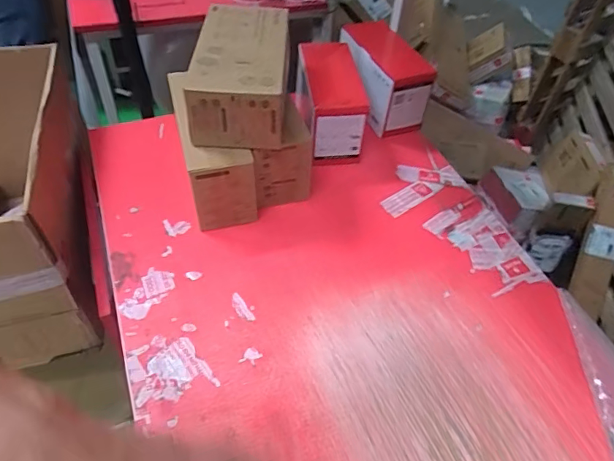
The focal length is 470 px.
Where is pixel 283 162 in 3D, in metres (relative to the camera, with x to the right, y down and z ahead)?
(-0.041, -0.121, 0.853)

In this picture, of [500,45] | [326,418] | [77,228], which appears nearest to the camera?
[326,418]

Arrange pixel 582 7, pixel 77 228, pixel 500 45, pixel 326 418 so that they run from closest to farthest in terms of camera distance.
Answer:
pixel 326 418, pixel 77 228, pixel 582 7, pixel 500 45

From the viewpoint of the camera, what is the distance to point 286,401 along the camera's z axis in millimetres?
669

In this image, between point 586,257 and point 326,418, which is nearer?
point 326,418

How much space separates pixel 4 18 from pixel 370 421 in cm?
177.5

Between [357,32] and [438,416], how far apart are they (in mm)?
845

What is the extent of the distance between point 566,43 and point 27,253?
237.9 cm

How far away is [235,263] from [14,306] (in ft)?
1.27

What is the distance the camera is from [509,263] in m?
0.86

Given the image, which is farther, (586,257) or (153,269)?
(586,257)

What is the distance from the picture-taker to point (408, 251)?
2.842 feet

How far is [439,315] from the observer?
77.7cm

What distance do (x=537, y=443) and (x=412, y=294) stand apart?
0.894 ft

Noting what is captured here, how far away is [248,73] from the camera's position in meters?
0.75

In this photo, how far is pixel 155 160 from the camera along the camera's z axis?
41.80 inches

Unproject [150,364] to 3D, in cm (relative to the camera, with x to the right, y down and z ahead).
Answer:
(-23.0, 19.7, 70.0)

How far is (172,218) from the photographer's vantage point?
2.921ft

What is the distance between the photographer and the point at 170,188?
0.97 m

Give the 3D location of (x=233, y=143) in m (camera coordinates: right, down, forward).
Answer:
(-0.123, -0.147, 0.797)

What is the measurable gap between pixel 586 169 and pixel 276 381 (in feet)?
5.29

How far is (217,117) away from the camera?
746 millimetres

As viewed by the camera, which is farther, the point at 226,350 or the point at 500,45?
the point at 500,45
